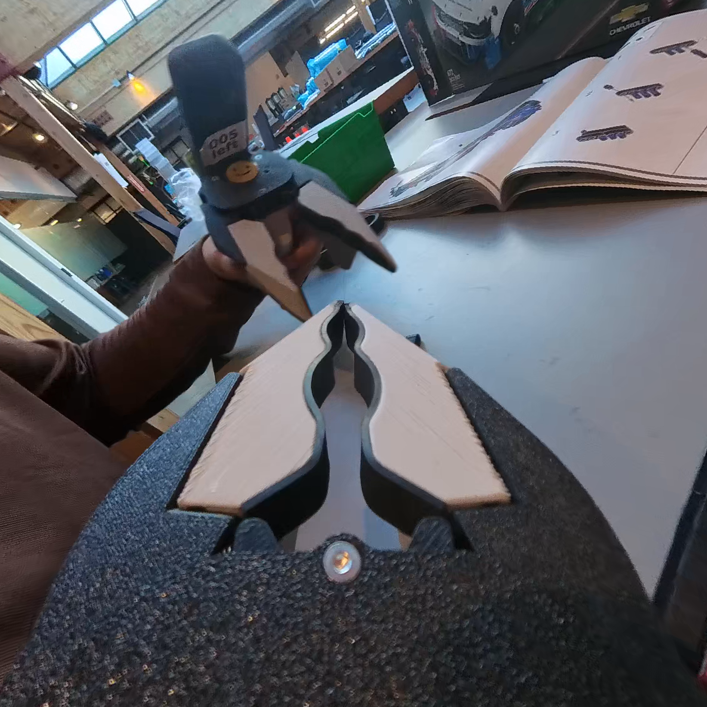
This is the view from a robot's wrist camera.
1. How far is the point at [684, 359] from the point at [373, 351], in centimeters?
14.2 centimetres
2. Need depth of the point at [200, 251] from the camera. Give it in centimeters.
32.5 centimetres
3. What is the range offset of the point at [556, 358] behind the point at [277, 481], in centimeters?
11.6 centimetres
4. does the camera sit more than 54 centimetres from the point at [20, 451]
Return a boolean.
false
